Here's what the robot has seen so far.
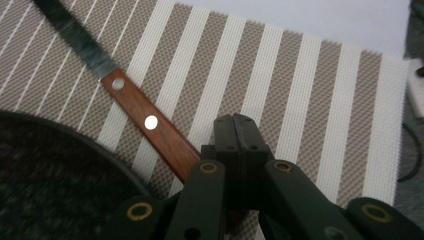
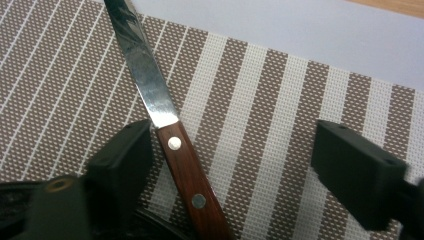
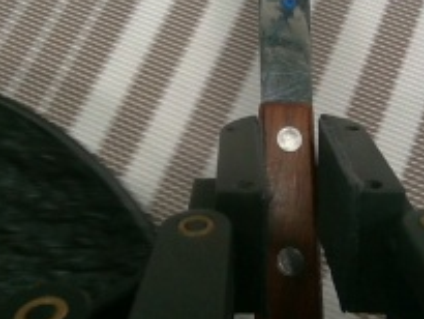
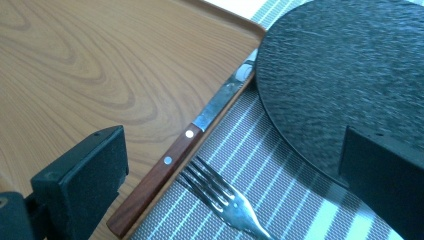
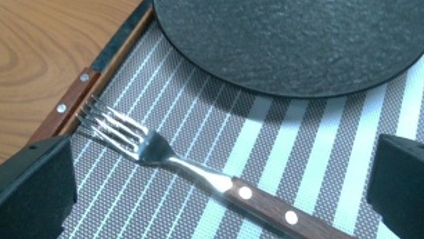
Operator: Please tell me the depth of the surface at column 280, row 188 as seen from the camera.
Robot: That's 0.182 metres.
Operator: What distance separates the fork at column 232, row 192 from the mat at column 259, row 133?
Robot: Close to 0.047 metres.
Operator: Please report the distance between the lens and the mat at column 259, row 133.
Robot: 0.199 metres or so.
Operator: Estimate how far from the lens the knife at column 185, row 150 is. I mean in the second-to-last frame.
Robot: Its depth is about 0.173 metres.
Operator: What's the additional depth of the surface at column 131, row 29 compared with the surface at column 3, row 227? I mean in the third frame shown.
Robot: My estimate is 0.023 metres.
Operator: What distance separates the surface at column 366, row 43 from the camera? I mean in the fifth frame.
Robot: The surface at column 366, row 43 sits about 0.219 metres away.
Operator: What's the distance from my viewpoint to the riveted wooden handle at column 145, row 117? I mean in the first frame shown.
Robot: I'd estimate 0.090 metres.
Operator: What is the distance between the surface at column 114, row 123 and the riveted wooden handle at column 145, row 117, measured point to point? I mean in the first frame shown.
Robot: Close to 0.035 metres.
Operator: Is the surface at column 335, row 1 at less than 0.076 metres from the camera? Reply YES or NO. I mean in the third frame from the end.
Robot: NO.
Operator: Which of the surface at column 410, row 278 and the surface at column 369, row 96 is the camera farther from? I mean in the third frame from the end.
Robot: the surface at column 369, row 96
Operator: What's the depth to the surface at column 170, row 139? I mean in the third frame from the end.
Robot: Roughly 0.143 metres from the viewpoint.
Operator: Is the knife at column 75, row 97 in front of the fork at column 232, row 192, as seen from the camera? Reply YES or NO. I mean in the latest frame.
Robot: NO.
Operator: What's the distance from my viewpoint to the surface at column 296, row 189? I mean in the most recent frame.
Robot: 0.181 metres or so.
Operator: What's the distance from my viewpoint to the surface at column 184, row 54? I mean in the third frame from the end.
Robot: 0.148 metres or so.
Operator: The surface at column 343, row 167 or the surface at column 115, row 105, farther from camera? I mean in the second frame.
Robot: It would be the surface at column 115, row 105.
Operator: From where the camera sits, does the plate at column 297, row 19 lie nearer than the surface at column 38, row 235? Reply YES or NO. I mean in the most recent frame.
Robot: NO.
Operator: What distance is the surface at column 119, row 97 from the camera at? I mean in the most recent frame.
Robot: Roughly 0.213 metres from the viewpoint.
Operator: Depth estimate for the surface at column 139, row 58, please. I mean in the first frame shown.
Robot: Roughly 0.124 metres.
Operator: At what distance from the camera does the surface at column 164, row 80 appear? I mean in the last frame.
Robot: About 0.220 metres from the camera.
